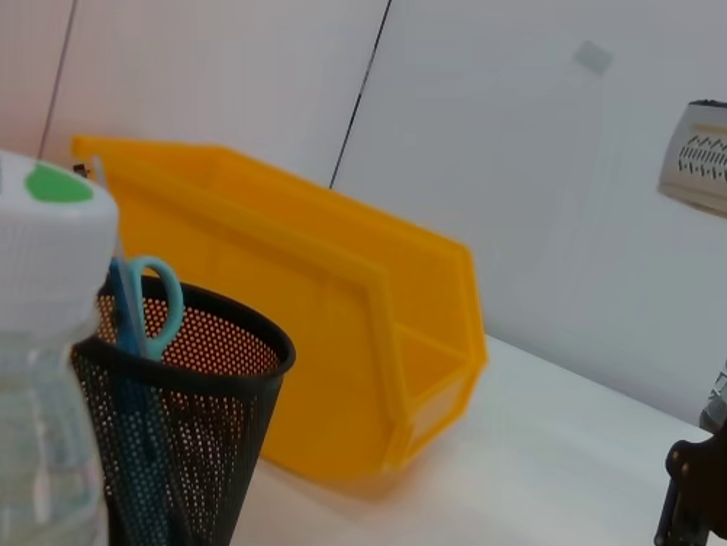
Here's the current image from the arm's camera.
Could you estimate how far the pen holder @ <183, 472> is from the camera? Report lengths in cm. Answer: 29.0
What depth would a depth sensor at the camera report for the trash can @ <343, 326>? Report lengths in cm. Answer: 40.8
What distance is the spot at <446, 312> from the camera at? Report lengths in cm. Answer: 52.1
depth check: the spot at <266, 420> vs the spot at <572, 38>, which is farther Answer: spot at <572, 38>
